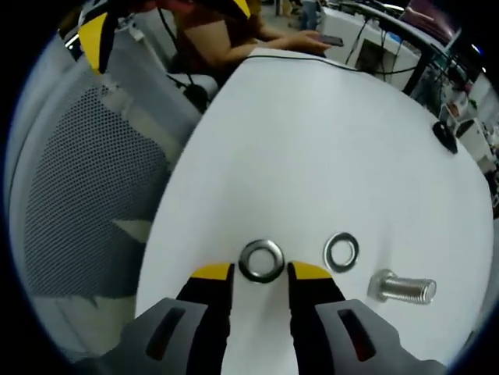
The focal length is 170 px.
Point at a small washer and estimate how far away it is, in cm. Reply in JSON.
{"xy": [266, 245], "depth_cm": 12.9}
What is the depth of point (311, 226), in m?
0.13
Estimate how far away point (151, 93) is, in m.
0.13
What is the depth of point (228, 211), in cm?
14.1
